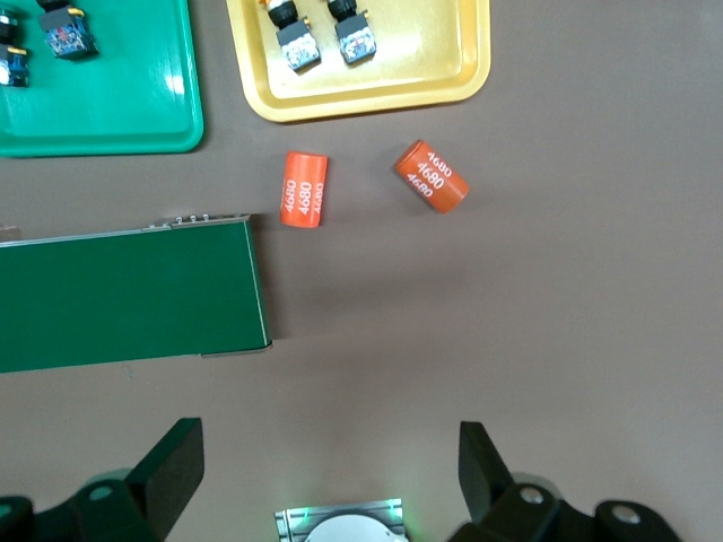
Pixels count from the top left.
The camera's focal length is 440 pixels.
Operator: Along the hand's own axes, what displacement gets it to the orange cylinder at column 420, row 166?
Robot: right 0.076 meters, up 0.139 meters, forward 0.336 meters
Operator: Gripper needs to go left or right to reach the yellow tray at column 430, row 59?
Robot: right
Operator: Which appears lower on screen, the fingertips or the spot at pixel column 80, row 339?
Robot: the fingertips
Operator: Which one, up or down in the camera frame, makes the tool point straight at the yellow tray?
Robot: up
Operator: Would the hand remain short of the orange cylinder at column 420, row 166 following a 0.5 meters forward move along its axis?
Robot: no
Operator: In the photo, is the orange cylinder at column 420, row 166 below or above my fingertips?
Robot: above
